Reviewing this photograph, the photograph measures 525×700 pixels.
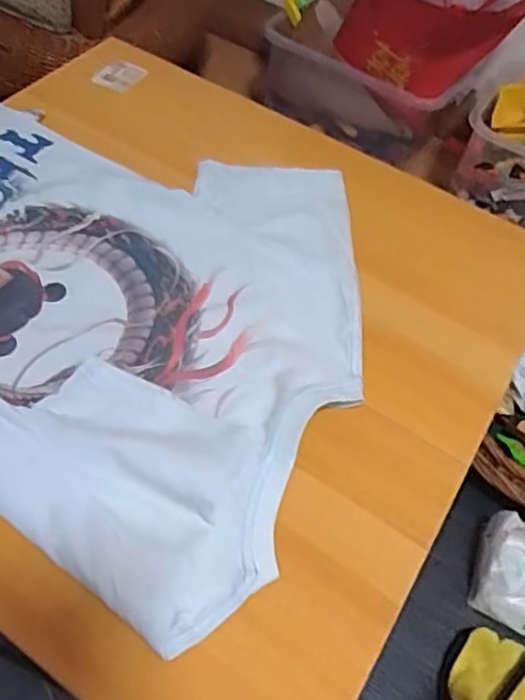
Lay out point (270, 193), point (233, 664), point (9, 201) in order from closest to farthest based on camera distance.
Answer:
1. point (233, 664)
2. point (9, 201)
3. point (270, 193)

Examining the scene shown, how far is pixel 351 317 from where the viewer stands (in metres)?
0.598

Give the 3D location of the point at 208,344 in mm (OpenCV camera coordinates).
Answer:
(-47, -5, 552)

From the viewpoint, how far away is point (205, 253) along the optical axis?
612 millimetres

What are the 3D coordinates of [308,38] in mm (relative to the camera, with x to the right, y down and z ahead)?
(94, -658, 1385)

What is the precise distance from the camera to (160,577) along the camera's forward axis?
0.426 metres

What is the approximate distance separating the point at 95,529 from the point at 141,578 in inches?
1.77

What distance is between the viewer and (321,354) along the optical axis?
1.841 feet

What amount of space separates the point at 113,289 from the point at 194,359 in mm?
101

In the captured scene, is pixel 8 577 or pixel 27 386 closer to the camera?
pixel 8 577

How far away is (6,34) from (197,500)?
971 millimetres

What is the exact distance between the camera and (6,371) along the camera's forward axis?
0.500m

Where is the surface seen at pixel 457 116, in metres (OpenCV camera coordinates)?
(0.446, -0.544, 1.567)

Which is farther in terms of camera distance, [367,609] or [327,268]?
[327,268]

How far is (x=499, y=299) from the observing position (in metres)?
0.653

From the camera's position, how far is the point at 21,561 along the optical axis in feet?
1.375

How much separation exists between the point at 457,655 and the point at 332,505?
9.81 inches

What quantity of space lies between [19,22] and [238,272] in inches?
29.99

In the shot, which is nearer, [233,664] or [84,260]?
[233,664]

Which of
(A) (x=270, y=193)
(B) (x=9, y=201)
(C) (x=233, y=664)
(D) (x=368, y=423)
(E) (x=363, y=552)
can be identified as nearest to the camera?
(C) (x=233, y=664)

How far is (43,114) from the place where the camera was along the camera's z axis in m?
0.680

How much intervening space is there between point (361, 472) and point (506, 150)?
1.052m

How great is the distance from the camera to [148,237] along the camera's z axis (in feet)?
2.011
